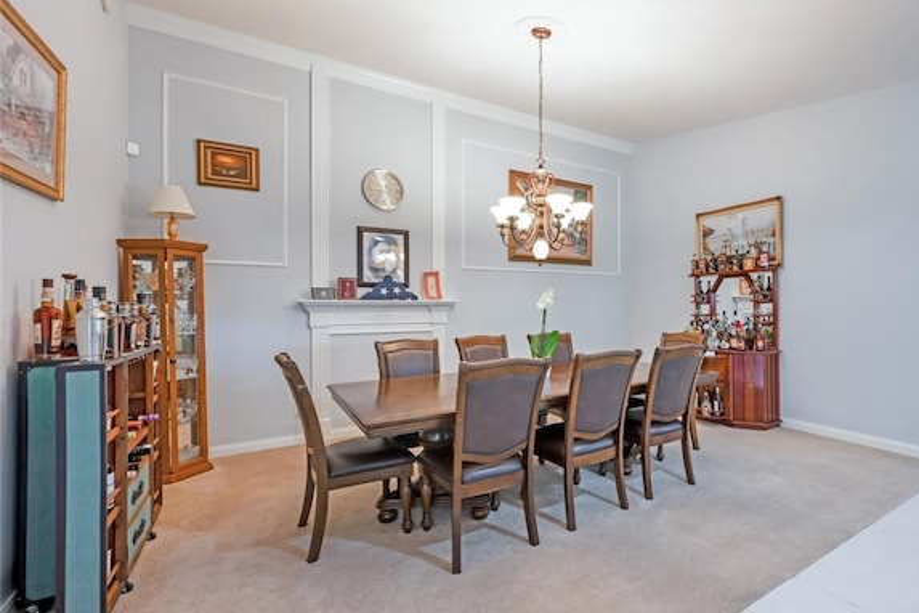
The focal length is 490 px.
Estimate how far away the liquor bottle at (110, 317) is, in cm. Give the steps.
Opposite edges: (102, 285), (116, 357)
Actual span: about 31.8 cm
Span in pixels = sqrt((116 - 102)^2 + (357 - 285)^2) = 73 px
Depth = focal length * actual span / span in pixels = 490 * 31.8 / 73 = 213.5 cm
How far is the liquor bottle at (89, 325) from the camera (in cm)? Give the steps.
Opposite edges: (91, 297), (91, 361)
Actual span: about 25.3 cm
Span in pixels = 361 - 297 = 64 px
Depth = focal length * actual span / span in pixels = 490 * 25.3 / 64 = 193.7 cm
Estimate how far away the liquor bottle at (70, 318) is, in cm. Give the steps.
Opposite edges: (70, 273), (70, 355)
Actual span: about 35.3 cm
Span in pixels = 355 - 273 = 82 px
Depth = focal length * actual span / span in pixels = 490 * 35.3 / 82 = 210.9 cm
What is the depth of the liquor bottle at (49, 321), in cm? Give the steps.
Opposite edges: (47, 277), (47, 355)
Actual span: about 31.6 cm
Span in pixels = 355 - 277 = 78 px
Depth = focal length * actual span / span in pixels = 490 * 31.6 / 78 = 198.5 cm
